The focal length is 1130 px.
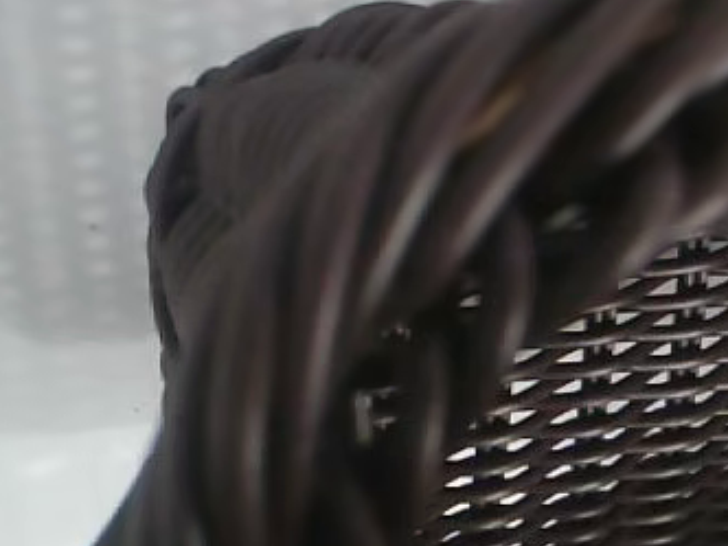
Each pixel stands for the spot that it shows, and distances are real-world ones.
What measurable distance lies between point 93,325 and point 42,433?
0.029 m

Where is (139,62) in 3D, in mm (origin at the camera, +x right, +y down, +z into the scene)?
(-50, -47, 248)

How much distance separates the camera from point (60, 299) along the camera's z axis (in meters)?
0.255

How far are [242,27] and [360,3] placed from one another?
0.100 feet

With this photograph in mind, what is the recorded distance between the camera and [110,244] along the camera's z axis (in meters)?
0.257

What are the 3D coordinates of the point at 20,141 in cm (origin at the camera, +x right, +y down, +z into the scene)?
(-7.5, -2.9, 24.1)

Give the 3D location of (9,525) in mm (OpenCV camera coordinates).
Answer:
(-85, 60, 266)

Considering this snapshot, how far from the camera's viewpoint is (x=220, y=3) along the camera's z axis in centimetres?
25.3

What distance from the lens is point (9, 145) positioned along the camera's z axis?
24.0cm

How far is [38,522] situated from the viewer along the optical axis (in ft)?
0.883

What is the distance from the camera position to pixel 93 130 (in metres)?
0.248

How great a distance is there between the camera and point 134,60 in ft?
0.813

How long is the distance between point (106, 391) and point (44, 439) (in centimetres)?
1.8

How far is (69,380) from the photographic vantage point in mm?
262

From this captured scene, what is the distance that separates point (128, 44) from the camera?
246 mm
